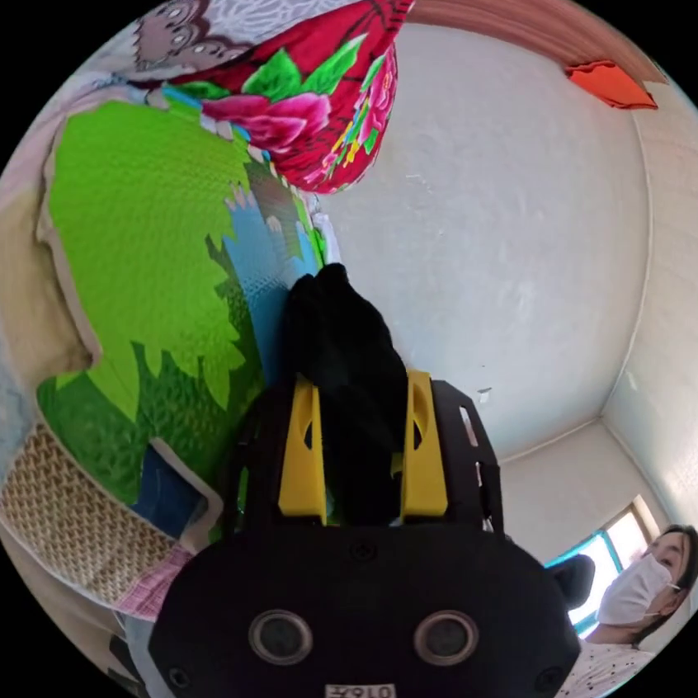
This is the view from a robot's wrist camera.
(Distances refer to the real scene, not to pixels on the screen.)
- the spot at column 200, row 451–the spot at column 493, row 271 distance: 117.9 cm.
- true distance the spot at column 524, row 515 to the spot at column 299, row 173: 237.5 cm.
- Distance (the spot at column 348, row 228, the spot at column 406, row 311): 43.5 cm.
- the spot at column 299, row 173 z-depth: 26.7 cm.
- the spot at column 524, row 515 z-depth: 123.0 cm.
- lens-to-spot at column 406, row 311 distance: 102.4 cm.
